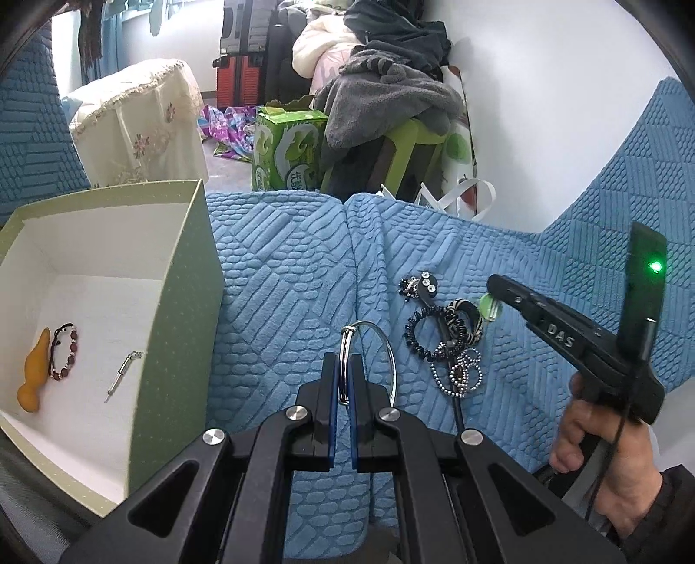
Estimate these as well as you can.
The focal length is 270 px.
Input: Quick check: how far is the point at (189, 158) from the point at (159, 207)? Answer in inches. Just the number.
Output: 26.0
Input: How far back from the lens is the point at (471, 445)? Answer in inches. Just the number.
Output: 2.4
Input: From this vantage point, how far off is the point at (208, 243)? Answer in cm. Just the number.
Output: 16.0
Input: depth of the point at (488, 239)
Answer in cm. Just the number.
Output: 35.9
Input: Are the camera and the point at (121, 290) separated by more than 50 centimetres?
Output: no
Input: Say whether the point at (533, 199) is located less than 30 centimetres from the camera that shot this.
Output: no
